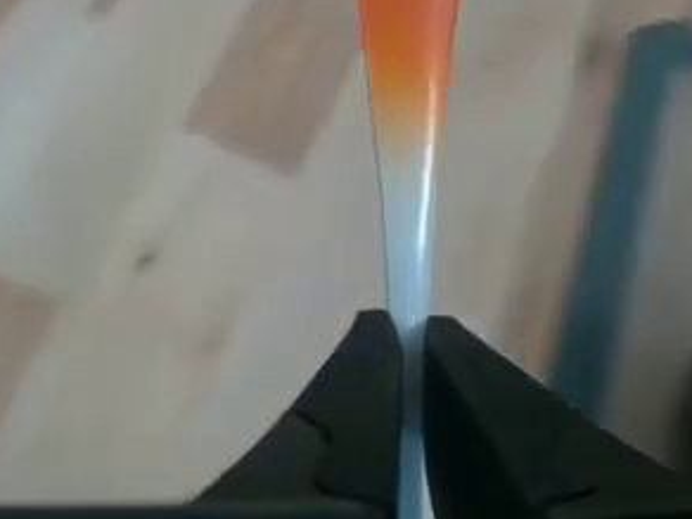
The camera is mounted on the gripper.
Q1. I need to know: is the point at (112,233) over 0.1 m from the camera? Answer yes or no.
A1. Yes.

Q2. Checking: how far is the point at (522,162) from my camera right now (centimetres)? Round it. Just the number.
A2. 30

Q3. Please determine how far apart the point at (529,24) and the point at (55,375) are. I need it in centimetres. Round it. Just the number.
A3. 23

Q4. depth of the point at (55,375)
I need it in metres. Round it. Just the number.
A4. 0.23

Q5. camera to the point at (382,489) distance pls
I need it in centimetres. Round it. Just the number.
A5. 6

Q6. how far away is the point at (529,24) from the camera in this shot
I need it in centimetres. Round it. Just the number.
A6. 32

